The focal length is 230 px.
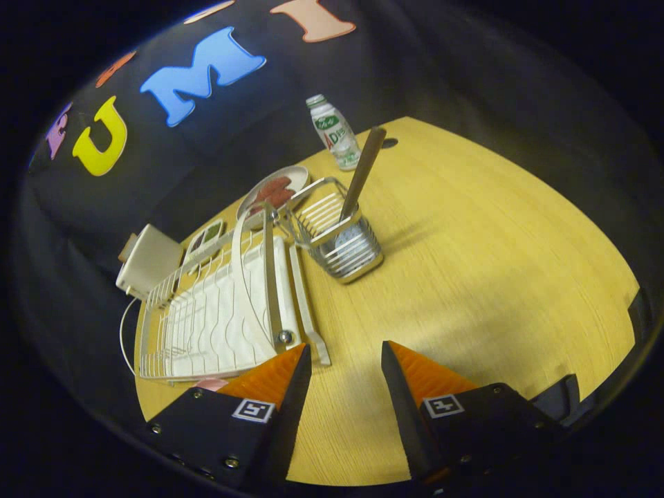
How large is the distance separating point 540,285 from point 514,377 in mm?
114

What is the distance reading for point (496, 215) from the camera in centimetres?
23.3

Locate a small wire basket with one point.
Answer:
(339,242)

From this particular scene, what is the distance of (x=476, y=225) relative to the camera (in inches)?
9.51

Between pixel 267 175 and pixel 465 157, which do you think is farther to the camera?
pixel 267 175

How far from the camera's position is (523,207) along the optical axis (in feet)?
0.71

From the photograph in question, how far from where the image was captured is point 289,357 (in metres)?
0.12

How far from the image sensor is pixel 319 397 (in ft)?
0.65

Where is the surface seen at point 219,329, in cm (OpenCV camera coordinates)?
(-18.8, 14.9, 31.9)

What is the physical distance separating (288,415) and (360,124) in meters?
0.71

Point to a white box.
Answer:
[149,261]

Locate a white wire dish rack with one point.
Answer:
(222, 315)

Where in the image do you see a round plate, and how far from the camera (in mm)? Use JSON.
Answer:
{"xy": [297, 176], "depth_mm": 531}

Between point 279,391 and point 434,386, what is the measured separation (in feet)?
0.24

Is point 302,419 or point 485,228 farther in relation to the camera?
point 485,228

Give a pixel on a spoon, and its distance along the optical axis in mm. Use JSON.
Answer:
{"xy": [362, 173], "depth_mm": 182}

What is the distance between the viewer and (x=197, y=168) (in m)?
0.58

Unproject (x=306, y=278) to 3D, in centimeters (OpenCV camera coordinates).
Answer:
(-3.7, 4.7, 31.6)

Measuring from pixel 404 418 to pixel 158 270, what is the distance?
655 mm

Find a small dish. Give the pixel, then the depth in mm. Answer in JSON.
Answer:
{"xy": [205, 238], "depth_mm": 566}

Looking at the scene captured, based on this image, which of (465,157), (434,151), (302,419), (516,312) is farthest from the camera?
(434,151)

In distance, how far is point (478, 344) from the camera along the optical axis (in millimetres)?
164

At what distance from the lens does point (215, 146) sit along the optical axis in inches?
21.65
